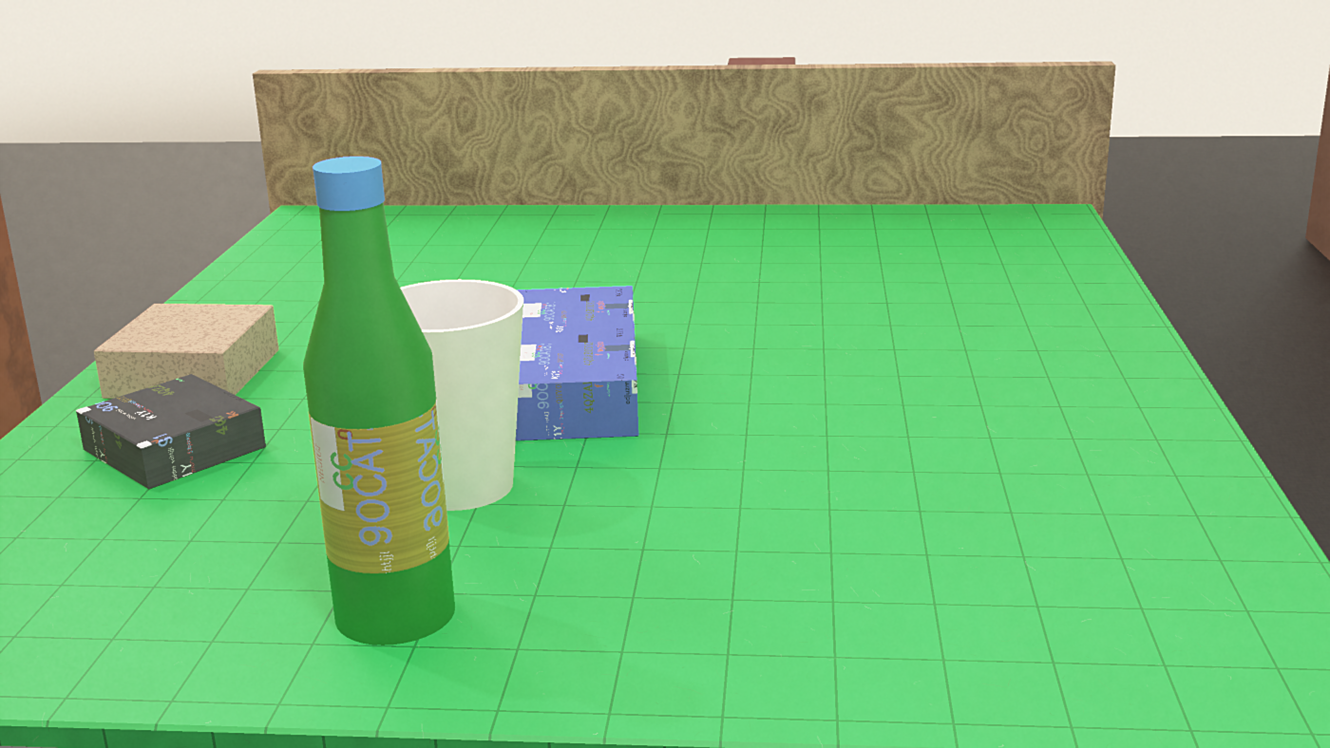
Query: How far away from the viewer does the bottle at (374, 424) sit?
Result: about 68.0 centimetres
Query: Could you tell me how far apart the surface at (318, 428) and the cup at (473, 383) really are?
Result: about 14.2 centimetres
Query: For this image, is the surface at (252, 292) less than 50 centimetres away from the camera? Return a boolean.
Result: false
